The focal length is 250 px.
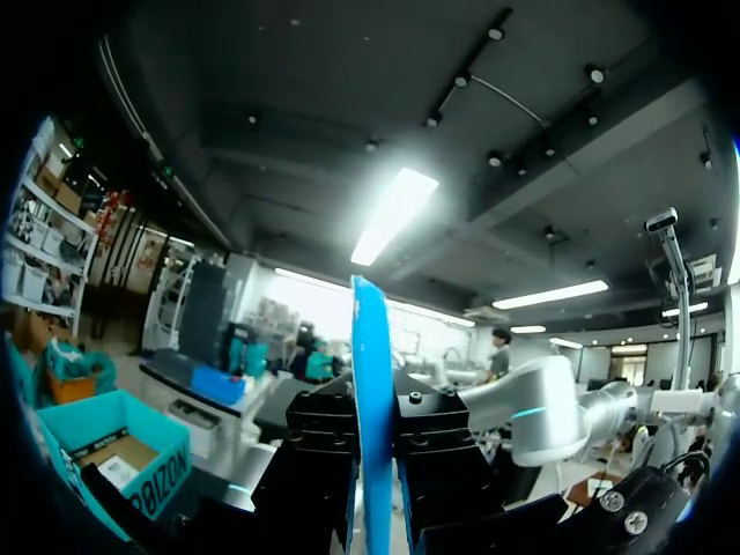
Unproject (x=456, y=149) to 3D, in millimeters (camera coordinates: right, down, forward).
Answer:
(729, -1250, 1940)

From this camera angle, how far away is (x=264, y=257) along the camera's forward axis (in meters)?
4.892

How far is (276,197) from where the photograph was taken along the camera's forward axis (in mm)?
3441

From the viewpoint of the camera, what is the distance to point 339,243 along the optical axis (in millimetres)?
4524

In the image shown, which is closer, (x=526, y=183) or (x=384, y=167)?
(x=526, y=183)

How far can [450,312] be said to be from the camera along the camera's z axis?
16.483 ft

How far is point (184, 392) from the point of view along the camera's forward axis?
958 millimetres

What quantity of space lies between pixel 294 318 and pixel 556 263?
16.445ft

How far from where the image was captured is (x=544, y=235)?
262.3 cm

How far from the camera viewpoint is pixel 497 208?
2052mm

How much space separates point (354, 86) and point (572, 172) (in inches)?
73.57

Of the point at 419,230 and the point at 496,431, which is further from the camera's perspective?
the point at 419,230

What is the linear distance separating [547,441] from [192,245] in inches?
219.87

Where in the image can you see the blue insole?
(370, 370)

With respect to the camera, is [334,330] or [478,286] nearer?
[478,286]

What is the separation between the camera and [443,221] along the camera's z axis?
116.41 inches

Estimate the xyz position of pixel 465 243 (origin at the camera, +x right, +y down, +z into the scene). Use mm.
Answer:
(1231, -577, 3247)

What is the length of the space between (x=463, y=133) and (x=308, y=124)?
152.4 centimetres
